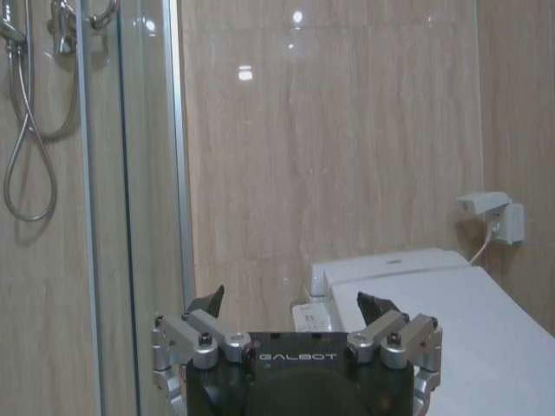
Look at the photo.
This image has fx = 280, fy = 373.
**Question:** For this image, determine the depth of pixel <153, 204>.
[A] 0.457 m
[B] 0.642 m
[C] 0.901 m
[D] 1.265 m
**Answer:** [C]

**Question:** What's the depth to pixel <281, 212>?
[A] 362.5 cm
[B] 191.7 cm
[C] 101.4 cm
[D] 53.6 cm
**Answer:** [C]

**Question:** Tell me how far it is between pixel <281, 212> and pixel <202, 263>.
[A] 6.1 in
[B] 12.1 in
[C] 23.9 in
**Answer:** [B]

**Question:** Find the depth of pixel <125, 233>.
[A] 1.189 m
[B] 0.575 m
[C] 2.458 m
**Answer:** [B]

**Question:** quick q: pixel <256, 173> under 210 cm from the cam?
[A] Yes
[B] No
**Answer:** [A]

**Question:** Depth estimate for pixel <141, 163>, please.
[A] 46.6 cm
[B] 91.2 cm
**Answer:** [B]

